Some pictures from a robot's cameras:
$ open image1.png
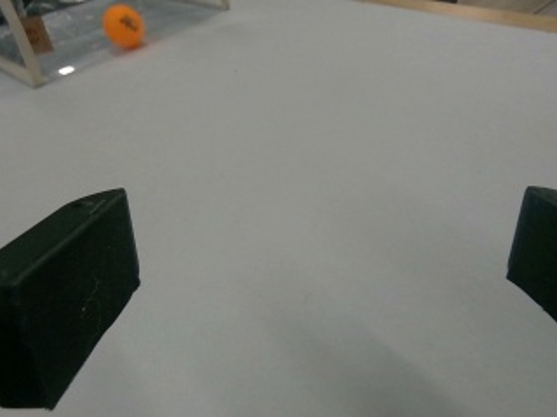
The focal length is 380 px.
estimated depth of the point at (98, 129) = 29.3 cm
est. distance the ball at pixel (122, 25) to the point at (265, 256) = 34.4 cm
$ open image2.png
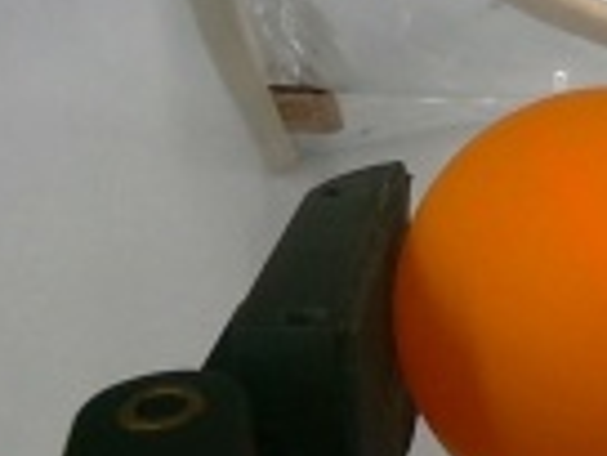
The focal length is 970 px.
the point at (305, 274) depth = 8.8 cm
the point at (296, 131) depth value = 31.1 cm
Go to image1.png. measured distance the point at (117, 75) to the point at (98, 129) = 10.1 cm
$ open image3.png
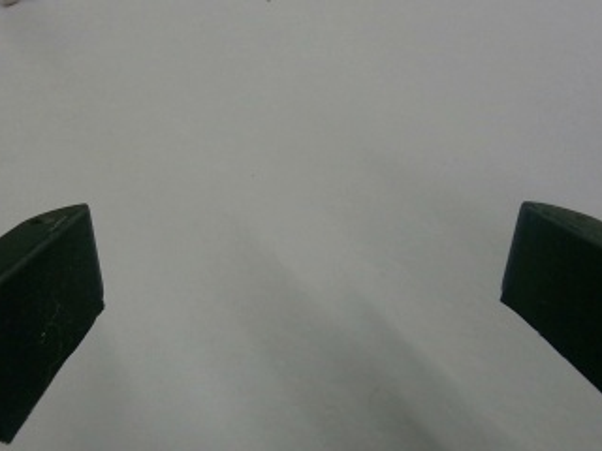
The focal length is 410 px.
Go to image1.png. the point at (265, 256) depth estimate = 17.9 cm
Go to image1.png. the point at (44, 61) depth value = 38.6 cm
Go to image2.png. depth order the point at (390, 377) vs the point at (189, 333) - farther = the point at (189, 333)
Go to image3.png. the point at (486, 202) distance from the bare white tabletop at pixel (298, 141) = 8.5 cm
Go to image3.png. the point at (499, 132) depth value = 19.2 cm
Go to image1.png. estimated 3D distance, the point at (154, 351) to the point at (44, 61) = 36.1 cm
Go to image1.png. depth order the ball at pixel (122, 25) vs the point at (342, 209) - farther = the ball at pixel (122, 25)
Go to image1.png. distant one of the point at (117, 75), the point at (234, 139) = the point at (117, 75)
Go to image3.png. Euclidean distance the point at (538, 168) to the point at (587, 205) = 2.4 cm
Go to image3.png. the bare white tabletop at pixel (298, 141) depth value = 19.4 cm
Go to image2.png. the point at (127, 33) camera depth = 36.3 cm
